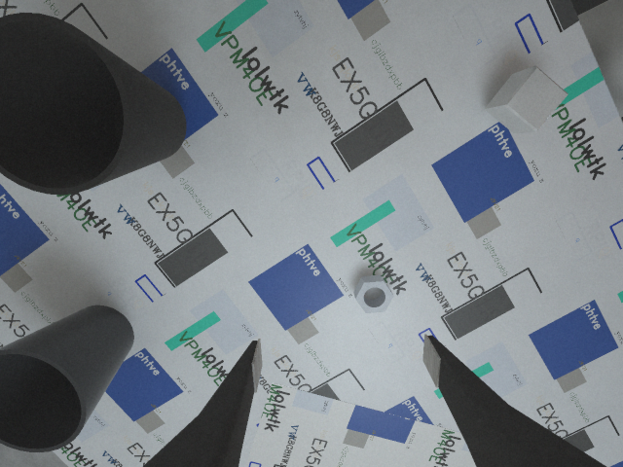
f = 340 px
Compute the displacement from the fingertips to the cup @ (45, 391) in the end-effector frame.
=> Left: 20.8cm, then down: 9.7cm, then forward: 9.0cm.
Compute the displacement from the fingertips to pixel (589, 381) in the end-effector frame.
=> Right: 22.8cm, then down: 12.1cm, then forward: 12.9cm.
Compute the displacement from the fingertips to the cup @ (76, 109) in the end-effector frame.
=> Left: 15.5cm, then up: 9.9cm, then forward: 10.1cm.
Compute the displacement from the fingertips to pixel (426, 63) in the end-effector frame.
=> Right: 6.7cm, then up: 13.1cm, then forward: 13.8cm.
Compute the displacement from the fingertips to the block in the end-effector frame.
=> Right: 12.2cm, then up: 10.4cm, then forward: 10.8cm.
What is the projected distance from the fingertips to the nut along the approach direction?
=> Approximately 12.6cm.
